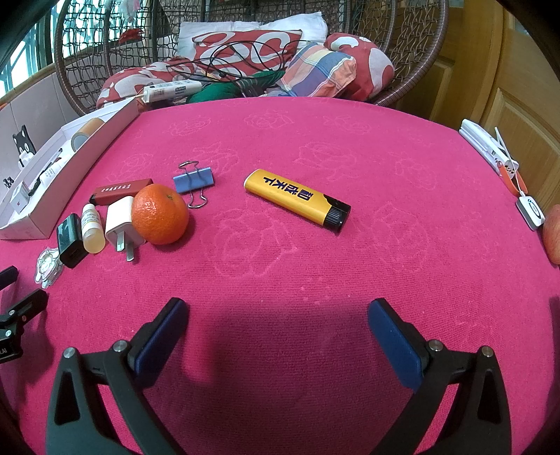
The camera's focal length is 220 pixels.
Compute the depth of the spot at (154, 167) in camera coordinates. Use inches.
7.6
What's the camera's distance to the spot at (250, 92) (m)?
0.418
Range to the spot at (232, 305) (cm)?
11.4
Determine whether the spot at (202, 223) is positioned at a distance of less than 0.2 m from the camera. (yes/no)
Yes
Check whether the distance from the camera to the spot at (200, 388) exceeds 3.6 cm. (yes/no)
Yes
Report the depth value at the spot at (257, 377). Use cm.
9.1
